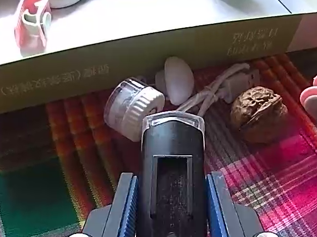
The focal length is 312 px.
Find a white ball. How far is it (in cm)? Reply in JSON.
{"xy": [176, 72], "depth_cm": 15.7}
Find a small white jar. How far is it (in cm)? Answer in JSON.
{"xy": [132, 107], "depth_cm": 13.7}
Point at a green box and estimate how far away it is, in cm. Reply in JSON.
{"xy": [120, 67], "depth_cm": 16.2}
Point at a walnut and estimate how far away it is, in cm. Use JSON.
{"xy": [259, 112], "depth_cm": 14.5}
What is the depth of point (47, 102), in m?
0.17
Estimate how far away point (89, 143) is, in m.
0.15
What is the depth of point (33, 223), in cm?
12.4
